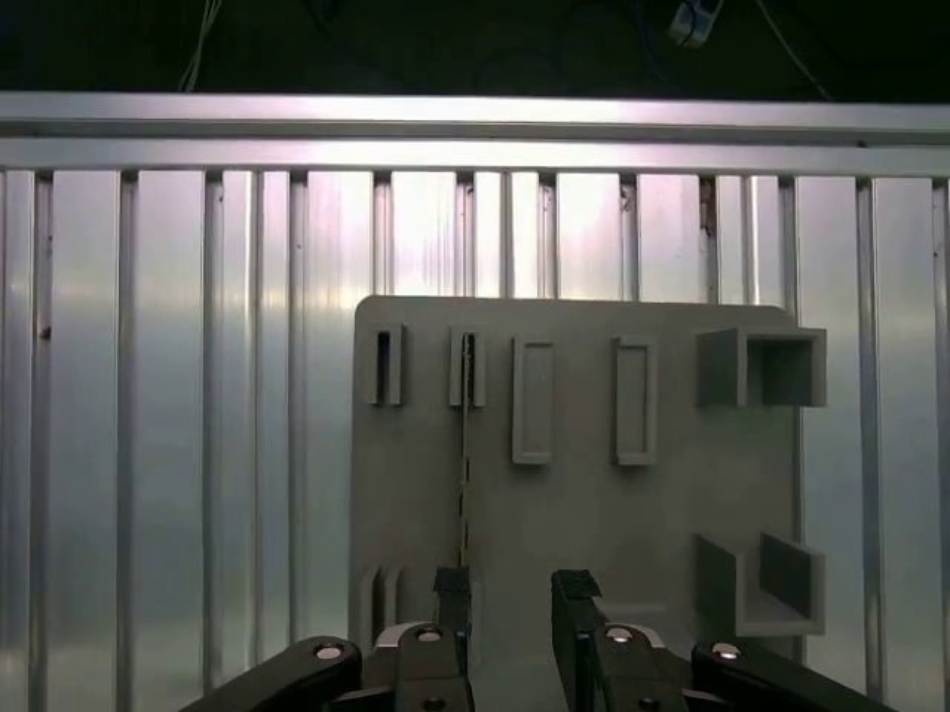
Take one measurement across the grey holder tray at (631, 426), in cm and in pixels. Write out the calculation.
True size ≈ 20.6 cm
Edges: (352, 501), (791, 509)
Size in the image = sqrt((791 - 352)^2 + (509 - 501)^2) = 439 px
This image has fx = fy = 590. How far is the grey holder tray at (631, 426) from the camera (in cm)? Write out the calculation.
Depth = focal length * true size / size in the image = 590 * 20.6 / 439 = 27.7 cm
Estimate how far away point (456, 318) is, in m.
0.27
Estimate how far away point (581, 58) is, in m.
1.11
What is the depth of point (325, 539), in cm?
27.4
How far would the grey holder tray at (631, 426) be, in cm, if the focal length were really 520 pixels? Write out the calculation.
Depth = focal length * true size / size in the image = 520 * 20.6 / 439 = 24.4 cm
